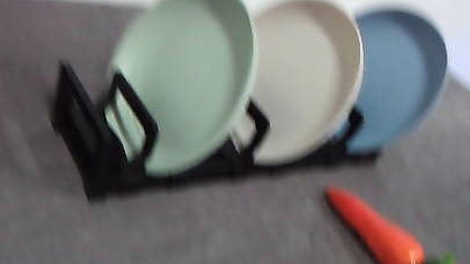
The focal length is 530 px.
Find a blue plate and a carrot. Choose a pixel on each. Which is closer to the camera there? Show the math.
Blue plate: pixel (402, 46), depth ≈ 67.2 cm
Carrot: pixel (395, 248), depth ≈ 54.7 cm
Comparison: 54.7 < 67.2
Closer to the camera: carrot
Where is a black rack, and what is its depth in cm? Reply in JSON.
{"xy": [106, 168], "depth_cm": 48.5}
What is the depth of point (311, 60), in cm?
59.1
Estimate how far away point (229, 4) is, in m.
0.507
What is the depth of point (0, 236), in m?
0.437
